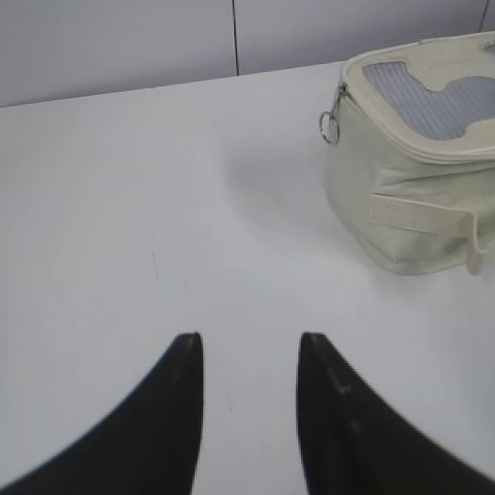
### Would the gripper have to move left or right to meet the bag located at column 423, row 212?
Right.

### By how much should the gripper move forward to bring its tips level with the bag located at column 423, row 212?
Around 26.6 cm.

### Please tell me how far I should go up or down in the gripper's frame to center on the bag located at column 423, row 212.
Down by 5.4 cm.

